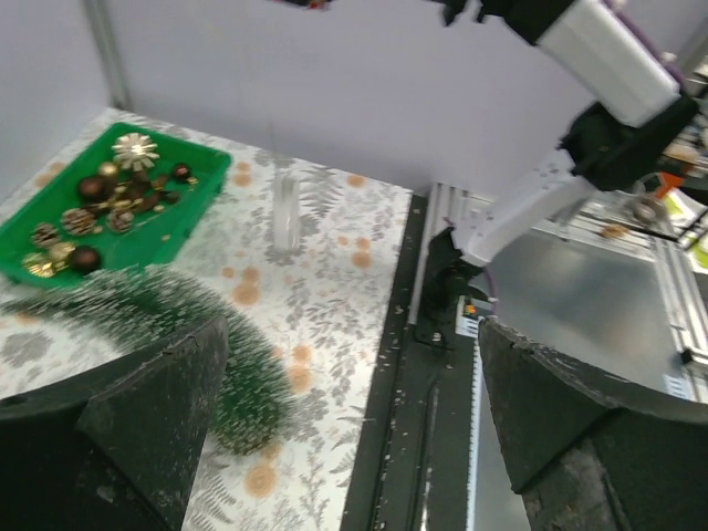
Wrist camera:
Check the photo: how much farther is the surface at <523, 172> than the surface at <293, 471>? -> Roughly 342mm
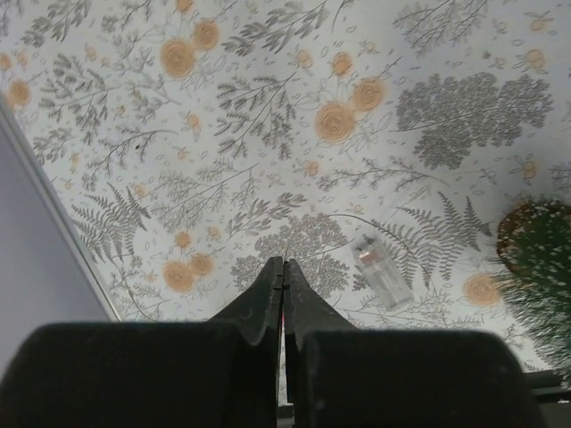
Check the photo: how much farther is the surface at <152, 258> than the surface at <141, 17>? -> Roughly 94mm
